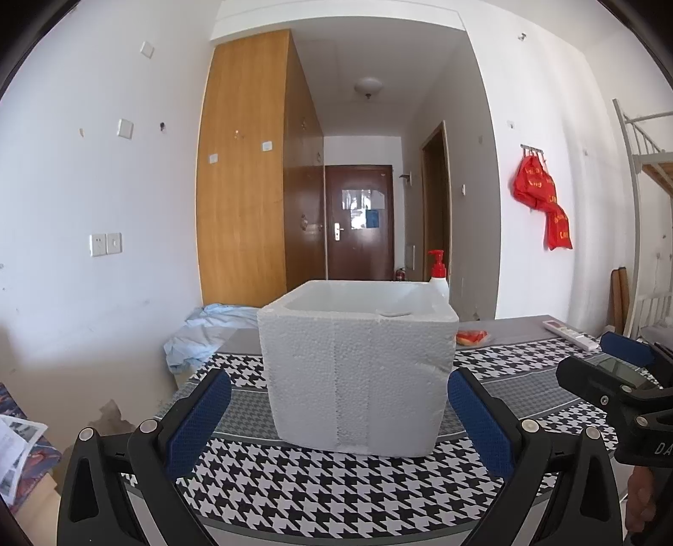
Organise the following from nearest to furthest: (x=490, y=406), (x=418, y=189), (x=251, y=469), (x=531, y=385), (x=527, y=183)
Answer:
1. (x=490, y=406)
2. (x=251, y=469)
3. (x=531, y=385)
4. (x=527, y=183)
5. (x=418, y=189)

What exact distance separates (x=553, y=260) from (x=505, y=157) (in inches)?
29.10

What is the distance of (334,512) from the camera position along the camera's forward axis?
0.16 meters

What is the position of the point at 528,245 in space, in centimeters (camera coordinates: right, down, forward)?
(118.2, -19.2, 130.0)

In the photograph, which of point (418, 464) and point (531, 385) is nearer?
point (418, 464)

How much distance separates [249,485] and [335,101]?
10.746 feet

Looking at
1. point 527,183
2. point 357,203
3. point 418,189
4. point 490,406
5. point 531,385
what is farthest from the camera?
point 357,203

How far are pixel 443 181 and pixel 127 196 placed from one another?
2761mm

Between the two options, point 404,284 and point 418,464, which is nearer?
point 418,464

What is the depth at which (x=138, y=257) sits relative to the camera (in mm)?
962

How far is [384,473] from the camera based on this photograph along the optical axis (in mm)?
203

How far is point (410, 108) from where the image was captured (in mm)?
2684

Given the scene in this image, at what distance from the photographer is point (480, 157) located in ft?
4.75

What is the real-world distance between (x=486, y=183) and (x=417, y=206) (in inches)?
67.94

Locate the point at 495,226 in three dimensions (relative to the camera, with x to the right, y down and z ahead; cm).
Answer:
(96.0, -29.7, 136.5)

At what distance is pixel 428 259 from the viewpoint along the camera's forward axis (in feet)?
9.31

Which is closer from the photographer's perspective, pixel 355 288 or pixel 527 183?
pixel 355 288

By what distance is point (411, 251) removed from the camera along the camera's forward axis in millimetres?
3502

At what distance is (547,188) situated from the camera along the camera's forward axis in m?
1.12

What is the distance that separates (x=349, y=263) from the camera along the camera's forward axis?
4.01 meters

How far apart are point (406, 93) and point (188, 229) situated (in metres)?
2.55

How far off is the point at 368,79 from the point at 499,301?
7.609 ft

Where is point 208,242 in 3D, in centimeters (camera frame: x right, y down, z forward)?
(-79.7, -20.1, 150.0)
